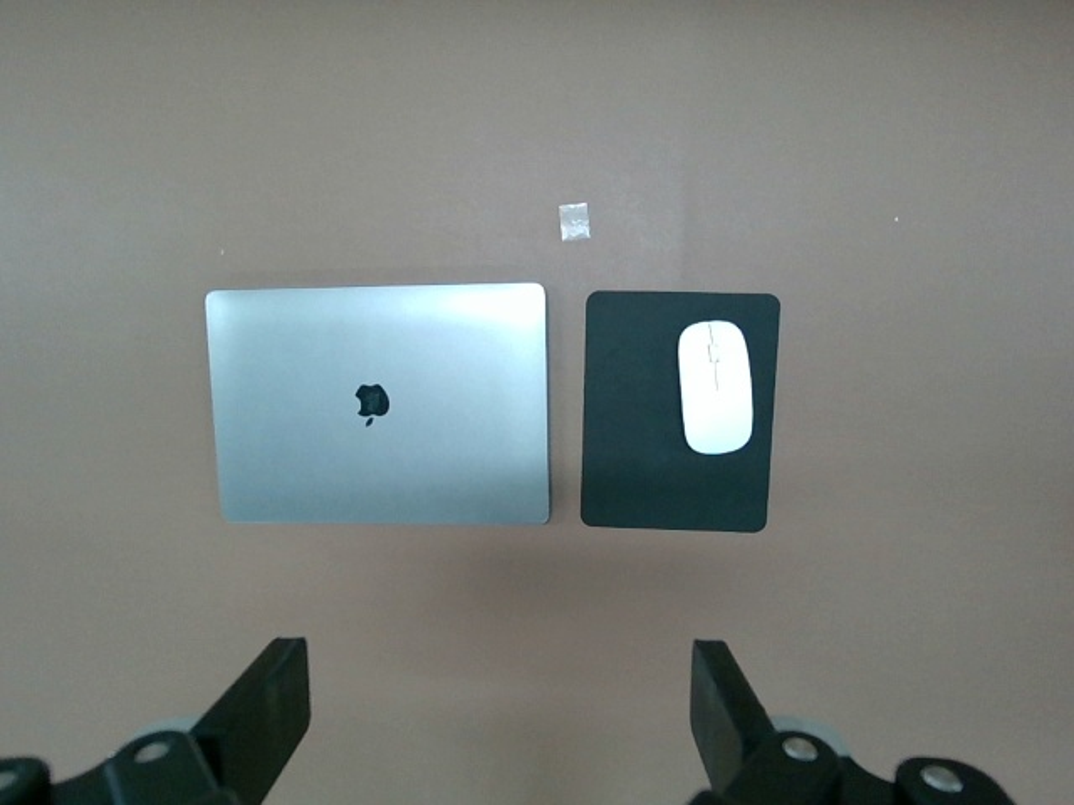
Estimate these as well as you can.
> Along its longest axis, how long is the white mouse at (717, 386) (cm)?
11.1 cm
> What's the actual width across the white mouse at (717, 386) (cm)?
5.8 cm
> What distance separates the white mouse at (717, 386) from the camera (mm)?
535 mm
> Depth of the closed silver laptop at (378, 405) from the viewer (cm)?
57.4 cm
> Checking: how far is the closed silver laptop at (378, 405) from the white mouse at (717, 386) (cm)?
29.2 cm
